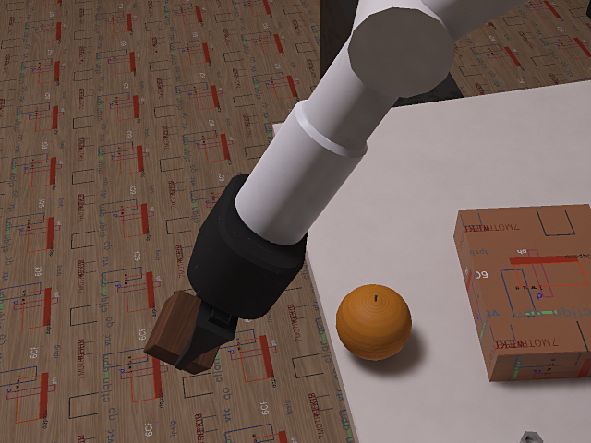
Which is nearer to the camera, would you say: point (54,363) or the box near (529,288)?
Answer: I'd say the box near (529,288).
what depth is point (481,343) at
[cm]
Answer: About 83.9 centimetres from the camera.
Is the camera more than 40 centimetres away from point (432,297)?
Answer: Yes
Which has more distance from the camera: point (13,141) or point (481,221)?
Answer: Point (13,141) is farther.
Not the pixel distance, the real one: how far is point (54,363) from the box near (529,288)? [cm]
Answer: roughly 128.6 centimetres
